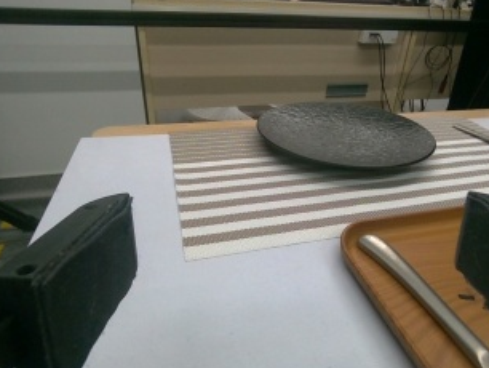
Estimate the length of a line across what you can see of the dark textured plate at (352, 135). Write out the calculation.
Real span ≈ 20.2 cm
Edge pixels: (257, 127), (435, 143)
Apparent span = √((435 − 257)² + (143 − 127)²) = 179 px
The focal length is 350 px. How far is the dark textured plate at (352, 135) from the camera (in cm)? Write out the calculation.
Distance from the camera = focal length × real span / apparent span = 350 × 20.2 / 179 = 39.5 cm
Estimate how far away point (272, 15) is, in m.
1.069
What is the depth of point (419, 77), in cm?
166.7
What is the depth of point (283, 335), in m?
0.190
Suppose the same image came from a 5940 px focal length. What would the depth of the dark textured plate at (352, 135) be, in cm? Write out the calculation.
Distance from the camera = focal length × real span / apparent span = 5940 × 20.2 / 179 = 670.3 cm
